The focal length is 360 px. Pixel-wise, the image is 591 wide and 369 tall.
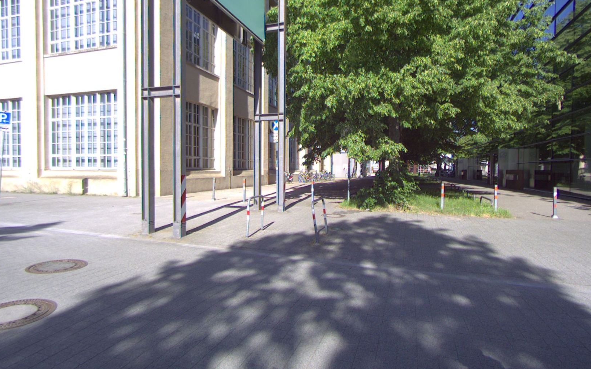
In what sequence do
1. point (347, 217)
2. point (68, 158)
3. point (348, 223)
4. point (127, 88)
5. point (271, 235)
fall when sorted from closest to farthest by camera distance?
1. point (271, 235)
2. point (348, 223)
3. point (347, 217)
4. point (127, 88)
5. point (68, 158)

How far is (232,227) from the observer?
851 cm

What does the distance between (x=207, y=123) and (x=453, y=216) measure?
14810 millimetres

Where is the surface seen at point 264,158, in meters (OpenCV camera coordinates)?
(-2.41, -1.99, 27.65)

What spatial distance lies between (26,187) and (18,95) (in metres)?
4.79

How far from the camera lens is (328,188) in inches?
902

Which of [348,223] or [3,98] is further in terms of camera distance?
[3,98]

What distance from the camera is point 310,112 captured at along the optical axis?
13.9 metres

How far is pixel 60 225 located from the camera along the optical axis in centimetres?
842

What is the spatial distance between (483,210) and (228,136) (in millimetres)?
14998

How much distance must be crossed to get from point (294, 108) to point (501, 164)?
63.3ft

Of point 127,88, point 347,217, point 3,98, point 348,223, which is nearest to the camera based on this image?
point 348,223

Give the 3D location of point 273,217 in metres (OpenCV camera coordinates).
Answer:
(-0.63, 0.88, 10.06)

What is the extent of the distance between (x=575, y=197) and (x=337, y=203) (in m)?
10.9

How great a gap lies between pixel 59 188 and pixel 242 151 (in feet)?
39.0

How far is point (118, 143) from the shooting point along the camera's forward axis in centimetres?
1534

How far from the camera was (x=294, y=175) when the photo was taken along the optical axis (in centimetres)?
3651

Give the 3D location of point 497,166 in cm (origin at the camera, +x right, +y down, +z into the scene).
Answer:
(1485, -127, 2679)

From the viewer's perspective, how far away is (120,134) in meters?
15.2

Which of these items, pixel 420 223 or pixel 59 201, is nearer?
pixel 420 223

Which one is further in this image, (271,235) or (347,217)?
(347,217)

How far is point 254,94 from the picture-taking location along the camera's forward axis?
11.8 m

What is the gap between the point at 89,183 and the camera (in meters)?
16.0
